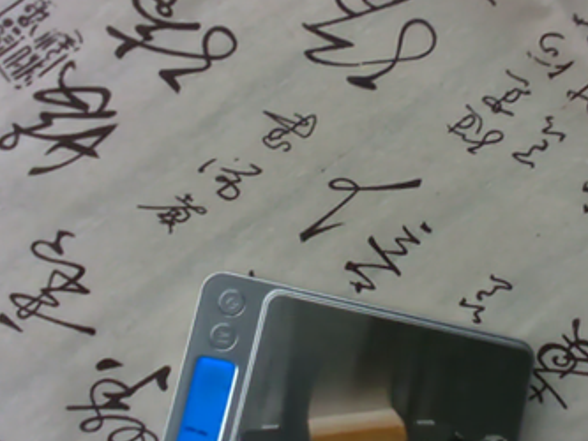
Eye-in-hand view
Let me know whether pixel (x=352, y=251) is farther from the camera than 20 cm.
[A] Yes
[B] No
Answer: A
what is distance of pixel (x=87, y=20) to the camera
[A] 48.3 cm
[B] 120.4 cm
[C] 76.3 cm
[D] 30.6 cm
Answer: D
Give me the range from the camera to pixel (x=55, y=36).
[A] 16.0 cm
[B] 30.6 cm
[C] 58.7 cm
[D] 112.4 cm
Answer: B
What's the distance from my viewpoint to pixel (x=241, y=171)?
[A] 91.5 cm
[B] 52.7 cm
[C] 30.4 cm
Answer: C
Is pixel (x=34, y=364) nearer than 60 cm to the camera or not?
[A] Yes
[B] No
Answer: A
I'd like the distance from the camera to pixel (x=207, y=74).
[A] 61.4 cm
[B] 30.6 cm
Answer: B
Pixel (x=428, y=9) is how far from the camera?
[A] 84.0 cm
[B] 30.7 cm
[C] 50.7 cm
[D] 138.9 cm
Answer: B
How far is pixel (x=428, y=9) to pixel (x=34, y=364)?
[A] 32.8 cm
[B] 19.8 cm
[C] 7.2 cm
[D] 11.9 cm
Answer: B
